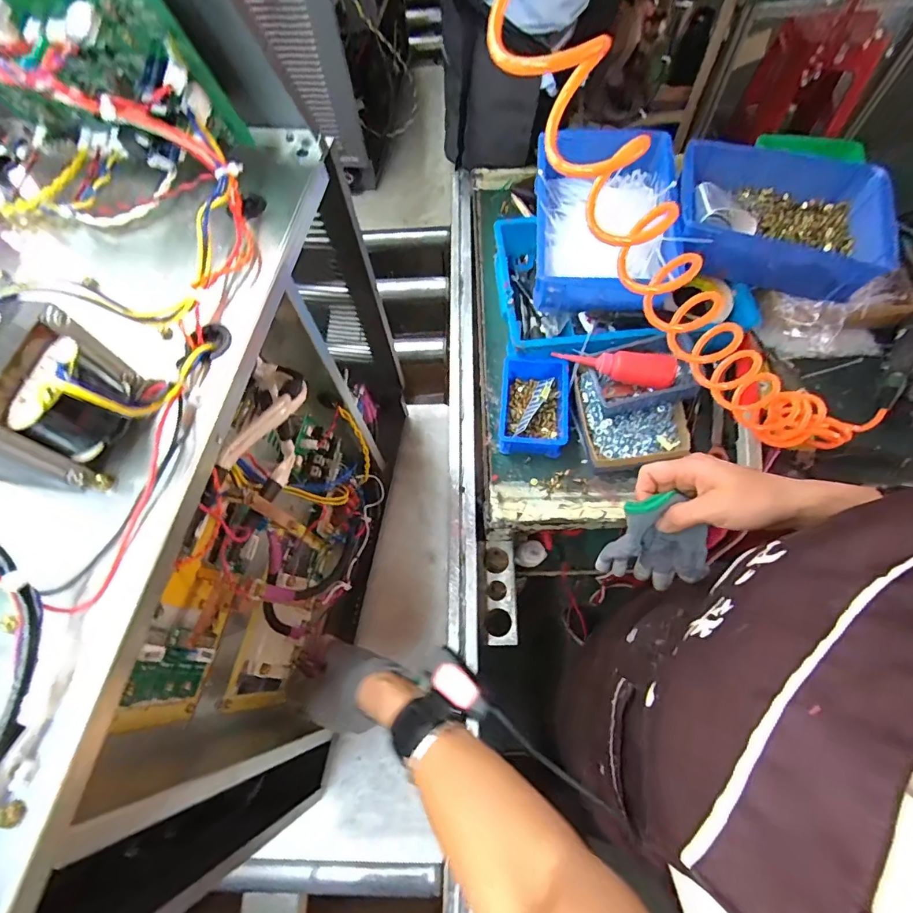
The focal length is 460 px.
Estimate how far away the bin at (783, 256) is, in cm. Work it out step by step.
Edges: (680, 208), (899, 240)
True size ~ 33.4 cm
Size in pixels = sqrt((899 - 680)**2 + (240 - 208)**2) = 221 px
Depth = focal length * true size / size in pixels = 460 * 33.4 / 221 = 69.5 cm
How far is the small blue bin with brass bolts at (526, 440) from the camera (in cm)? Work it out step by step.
Edges: (532, 356), (532, 455)
True size ~ 15.2 cm
Size in pixels = 455 - 356 = 99 px
Depth = focal length * true size / size in pixels = 460 * 15.2 / 99 = 70.6 cm
